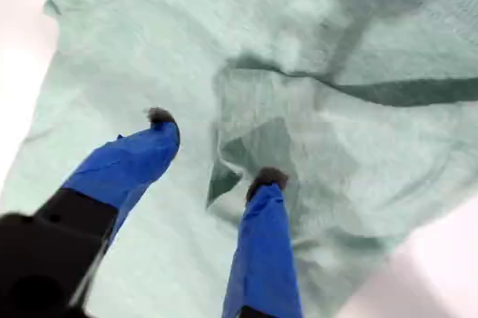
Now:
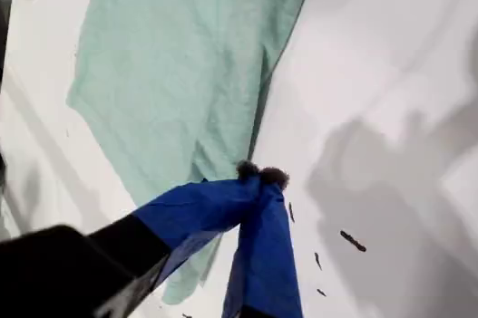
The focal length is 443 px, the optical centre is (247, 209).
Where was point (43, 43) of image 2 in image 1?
out of view
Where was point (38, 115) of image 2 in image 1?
out of view
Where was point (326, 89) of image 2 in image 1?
out of view
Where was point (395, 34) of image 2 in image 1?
[394, 316]
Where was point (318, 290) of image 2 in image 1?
out of view
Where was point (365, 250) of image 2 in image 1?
out of view
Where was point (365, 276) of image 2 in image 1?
out of view
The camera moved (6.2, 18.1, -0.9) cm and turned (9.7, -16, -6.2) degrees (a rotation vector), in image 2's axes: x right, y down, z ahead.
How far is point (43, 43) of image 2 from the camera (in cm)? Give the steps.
Match in image 1: out of view, so can't triangulate
Estimated depth ≈ 47.9 cm
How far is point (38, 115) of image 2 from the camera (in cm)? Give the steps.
Match in image 1: out of view, so can't triangulate
Estimated depth ≈ 51.1 cm
